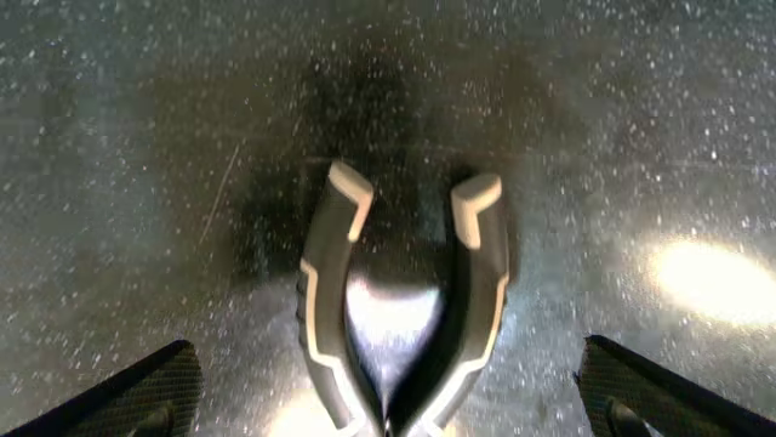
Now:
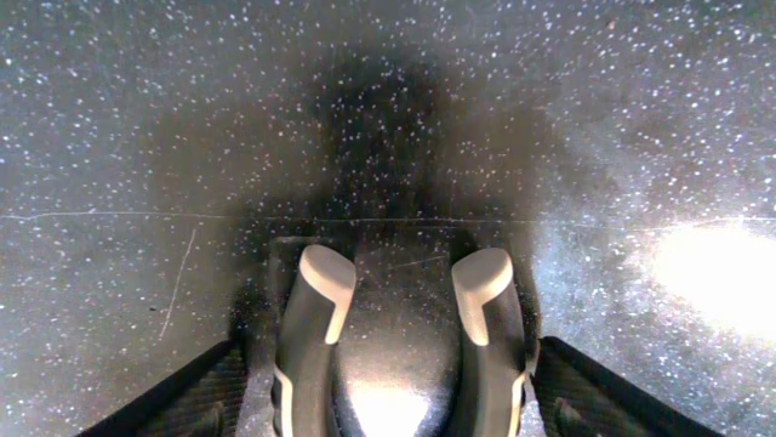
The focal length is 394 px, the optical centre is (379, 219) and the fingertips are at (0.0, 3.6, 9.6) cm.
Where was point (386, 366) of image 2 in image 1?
[392, 277]
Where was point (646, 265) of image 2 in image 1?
[610, 199]
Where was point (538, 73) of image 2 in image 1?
[530, 29]
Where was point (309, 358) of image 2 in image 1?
[334, 252]
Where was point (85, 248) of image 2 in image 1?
[143, 157]
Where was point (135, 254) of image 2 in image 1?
[185, 165]
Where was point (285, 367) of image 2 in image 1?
[312, 262]
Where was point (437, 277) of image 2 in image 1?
[438, 199]
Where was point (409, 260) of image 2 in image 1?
[416, 183]
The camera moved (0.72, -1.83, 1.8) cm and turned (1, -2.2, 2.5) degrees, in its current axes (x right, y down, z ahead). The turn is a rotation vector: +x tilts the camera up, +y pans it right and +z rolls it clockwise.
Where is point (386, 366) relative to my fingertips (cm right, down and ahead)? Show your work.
In image 1: (392, 277)
Lens distortion: small
With the camera's turn undone = (392, 277) rotated by (-1, 2.2, -2.5) degrees = (410, 283)
Disparity in y = 283 - 366 = -83 px
Pixels from centre = 283 - 219 = 64 px
Depth = (focal length * move down - pixels from centre * move ahead) / disparity = (394 * (-1.83) - 64 * 1.8) / (-83) = (-721.02 - 115.2) / (-83) = -836.22 / (-83) = 10.1 cm
Right of the camera = (x - centre x) * depth / focal length = (386 - 379) * 10.1 / 394 = 0.2 cm
Down from the camera = (y - centre y) * depth / focal length = (366 - 219) * 10.1 / 394 = 3.8 cm
From the fingertips = (right, down, depth) - fingertips = (0.2, 3.8, 10.1) - (0.0, 3.6, 9.6) = (0.2, 0.2, 0.5) cm
Would closing now pinch that exact spot? yes
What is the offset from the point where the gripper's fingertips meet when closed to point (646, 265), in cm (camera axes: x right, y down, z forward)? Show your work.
In image 1: (610, 199)
Lens distortion: small
With the camera's turn undone = (610, 199) rotated by (-1, 2.2, -2.5) degrees = (630, 195)
Disparity in y = 195 - 265 = -70 px
Pixels from centre = 195 - 219 = -24 px
Depth = (focal length * move down - pixels from centre * move ahead) / disparity = (394 * (-1.83) - (-24) * 1.8) / (-70) = (-721.02 - (-43.2)) / (-70) = -677.82 / (-70) = 9.7 cm
Right of the camera = (x - centre x) * depth / focal length = (646 - 379) * 9.7 / 394 = 6.6 cm
Down from the camera = (y - centre y) * depth / focal length = (265 - 219) * 9.7 / 394 = 1.1 cm
From the fingertips = (right, down, depth) - fingertips = (6.6, 1.1, 9.7) - (0.0, 3.6, 9.6) = (6.6, -2.5, 0.1) cm
Would closing now pinch that exact spot? no
